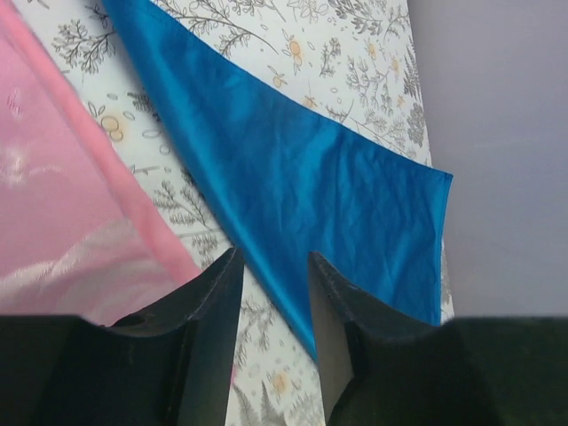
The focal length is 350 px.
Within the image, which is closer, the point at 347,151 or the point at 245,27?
the point at 245,27

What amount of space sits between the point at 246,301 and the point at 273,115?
0.137 metres

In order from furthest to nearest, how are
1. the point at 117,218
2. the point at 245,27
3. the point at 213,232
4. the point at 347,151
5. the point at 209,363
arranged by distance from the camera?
the point at 347,151, the point at 245,27, the point at 213,232, the point at 117,218, the point at 209,363

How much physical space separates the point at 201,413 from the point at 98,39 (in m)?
0.186

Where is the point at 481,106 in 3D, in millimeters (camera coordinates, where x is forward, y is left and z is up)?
(480, -285, 152)

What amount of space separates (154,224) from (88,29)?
0.105 metres

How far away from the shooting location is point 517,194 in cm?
47.5

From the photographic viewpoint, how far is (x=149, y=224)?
0.605ft

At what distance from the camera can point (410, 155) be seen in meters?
0.445

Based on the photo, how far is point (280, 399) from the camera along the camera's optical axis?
259 mm

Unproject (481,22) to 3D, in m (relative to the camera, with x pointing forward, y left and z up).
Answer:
(0.459, -0.273, 0.258)

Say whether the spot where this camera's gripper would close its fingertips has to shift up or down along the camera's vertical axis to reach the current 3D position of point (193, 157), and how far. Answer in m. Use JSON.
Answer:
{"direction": "up", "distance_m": 0.053}

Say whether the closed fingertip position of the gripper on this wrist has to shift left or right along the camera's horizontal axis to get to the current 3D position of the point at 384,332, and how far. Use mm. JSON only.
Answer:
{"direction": "right", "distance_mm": 22}

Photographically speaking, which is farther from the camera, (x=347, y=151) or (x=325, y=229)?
(x=347, y=151)

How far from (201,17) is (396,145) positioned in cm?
27.6

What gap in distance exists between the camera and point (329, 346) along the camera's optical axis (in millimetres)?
91

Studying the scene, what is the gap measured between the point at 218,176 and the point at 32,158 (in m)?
0.101

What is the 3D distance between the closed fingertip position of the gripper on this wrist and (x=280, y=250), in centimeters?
11.1

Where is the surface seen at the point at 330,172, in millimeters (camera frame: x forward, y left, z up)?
(314, -48, 39)

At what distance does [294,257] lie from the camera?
0.896 ft

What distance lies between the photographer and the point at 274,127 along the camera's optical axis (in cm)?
26.3

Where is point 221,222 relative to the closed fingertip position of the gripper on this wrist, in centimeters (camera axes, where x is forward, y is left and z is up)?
(7.6, 3.5, 1.4)

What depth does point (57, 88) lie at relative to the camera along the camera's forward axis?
0.507 feet

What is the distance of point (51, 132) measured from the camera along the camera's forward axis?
152mm

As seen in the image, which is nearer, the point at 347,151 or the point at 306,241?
the point at 306,241

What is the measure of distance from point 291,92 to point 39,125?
18.9 centimetres

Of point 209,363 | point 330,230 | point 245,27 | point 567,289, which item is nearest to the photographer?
point 209,363
